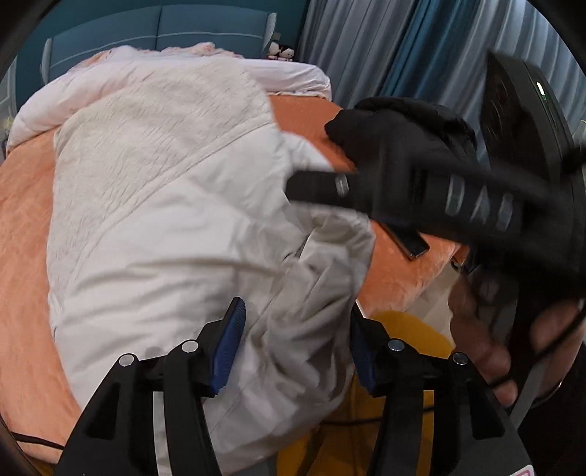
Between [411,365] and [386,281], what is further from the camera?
[386,281]

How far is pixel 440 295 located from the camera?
1.075 metres

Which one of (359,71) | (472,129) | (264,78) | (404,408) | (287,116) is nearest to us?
(404,408)

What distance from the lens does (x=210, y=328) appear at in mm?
93

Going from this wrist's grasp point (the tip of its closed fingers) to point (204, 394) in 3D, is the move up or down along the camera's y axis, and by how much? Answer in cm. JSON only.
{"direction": "down", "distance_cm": 1.8}

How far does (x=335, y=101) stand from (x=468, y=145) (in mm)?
1383

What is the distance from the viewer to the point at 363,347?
0.278 feet

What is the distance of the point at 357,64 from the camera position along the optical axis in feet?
4.050

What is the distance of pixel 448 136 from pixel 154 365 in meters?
0.705

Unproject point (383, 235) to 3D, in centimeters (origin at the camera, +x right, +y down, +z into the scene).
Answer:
(16.4, -1.9, 39.8)

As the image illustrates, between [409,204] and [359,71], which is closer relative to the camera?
[409,204]

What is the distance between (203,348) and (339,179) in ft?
0.303

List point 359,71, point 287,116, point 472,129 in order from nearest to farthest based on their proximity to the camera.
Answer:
point 472,129
point 287,116
point 359,71

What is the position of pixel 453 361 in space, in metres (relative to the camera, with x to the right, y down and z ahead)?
(0.060, 0.044, 0.062)

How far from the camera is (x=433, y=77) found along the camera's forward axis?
34.79 inches

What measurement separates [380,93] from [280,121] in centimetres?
103.1

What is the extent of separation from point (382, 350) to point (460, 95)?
148.6 cm

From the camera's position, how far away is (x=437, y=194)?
0.055 m

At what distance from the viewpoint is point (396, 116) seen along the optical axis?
1.630 ft

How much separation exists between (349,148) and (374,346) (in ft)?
1.869

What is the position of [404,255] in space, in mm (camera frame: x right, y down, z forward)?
(199, 18, 378)

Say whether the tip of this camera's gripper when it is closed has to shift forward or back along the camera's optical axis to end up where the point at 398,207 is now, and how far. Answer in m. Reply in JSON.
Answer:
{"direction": "back", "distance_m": 0.072}

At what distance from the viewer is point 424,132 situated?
0.466 m

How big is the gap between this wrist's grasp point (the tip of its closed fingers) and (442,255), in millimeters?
442

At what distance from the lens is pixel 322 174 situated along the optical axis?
105 mm

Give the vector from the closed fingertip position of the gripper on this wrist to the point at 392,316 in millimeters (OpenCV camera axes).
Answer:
(130, 59, 142)

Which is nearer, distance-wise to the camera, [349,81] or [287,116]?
[287,116]
